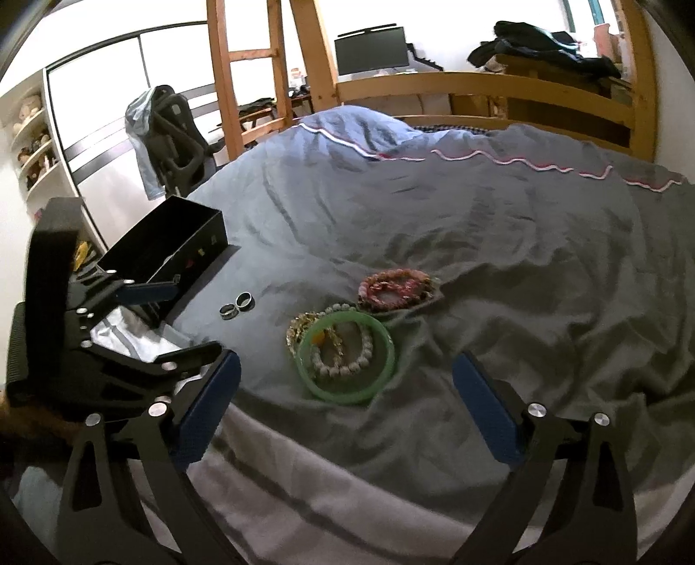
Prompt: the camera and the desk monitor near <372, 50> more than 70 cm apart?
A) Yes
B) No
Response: A

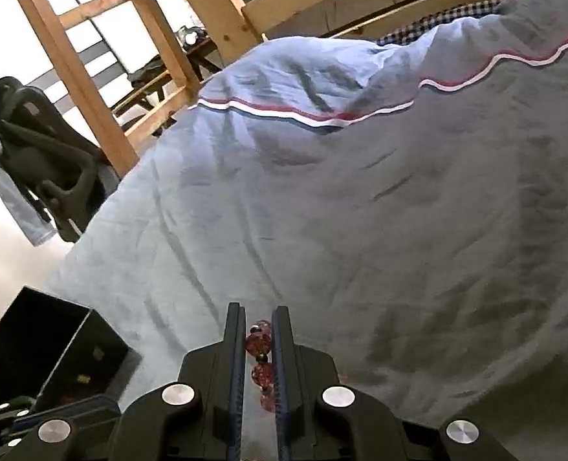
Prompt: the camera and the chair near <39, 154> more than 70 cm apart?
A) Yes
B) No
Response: A

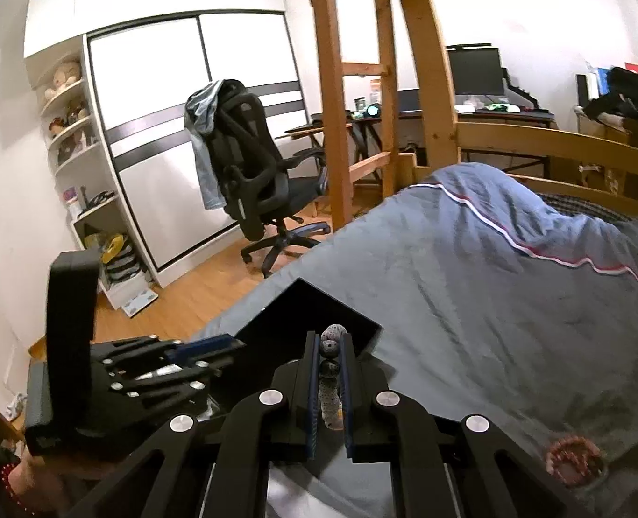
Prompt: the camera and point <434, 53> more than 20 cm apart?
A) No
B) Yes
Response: B

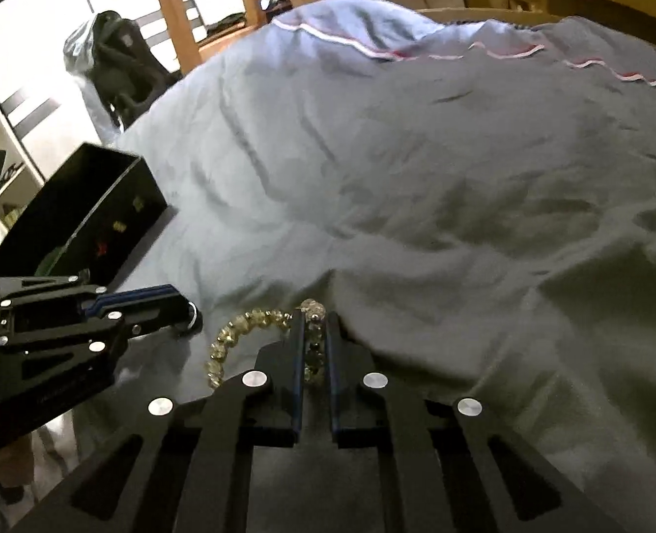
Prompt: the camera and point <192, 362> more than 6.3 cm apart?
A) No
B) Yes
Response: B

